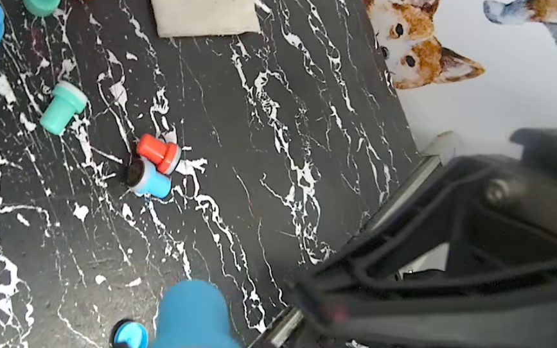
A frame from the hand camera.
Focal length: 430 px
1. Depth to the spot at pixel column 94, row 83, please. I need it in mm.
About 328 millimetres.
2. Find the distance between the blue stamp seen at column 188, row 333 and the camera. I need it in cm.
Close to 9.4 centimetres.
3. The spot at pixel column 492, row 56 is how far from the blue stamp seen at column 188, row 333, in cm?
~61.9 centimetres
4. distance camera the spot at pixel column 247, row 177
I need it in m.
Somewhere near 0.439 metres.
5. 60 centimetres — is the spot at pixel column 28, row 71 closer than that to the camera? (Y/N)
Y
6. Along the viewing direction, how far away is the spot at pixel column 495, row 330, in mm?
It's 95 millimetres away.
